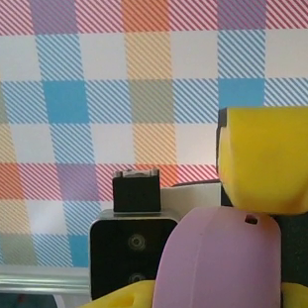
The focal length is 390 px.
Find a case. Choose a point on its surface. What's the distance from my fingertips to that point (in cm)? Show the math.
Where the fingertips would meet: at (216, 305), depth ≈ 9.3 cm
Case: at (217, 296), depth ≈ 7.8 cm
Forward = object depth - fingertip depth = 7.8 - 9.3 = -1.5 cm
Right of the fingertips ≈ 0.0 cm
Down from the fingertips ≈ -0.7 cm
Total distance = sqrt(forward^2 + right^2 + down^2) = sqrt((-1.5)^2 + 0.0^2 + (-0.7)^2) = 1.7 cm
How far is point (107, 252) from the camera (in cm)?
17.2
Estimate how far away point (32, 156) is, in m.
0.83
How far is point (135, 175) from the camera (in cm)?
18.5
